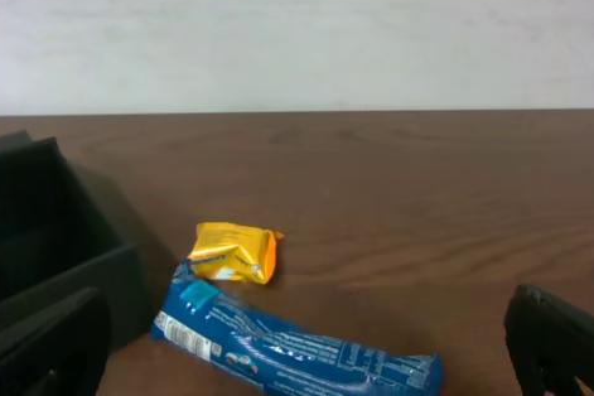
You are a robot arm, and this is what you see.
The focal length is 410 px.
Prompt: Answer false or true: in the wrist camera view, the gripper is to the left of the yellow packet near (231, 256).
Response: false

Prompt: If the picture were flipped upside down, would the yellow packet near (231, 256) be above the blue packet near (290, 362)?
Response: no

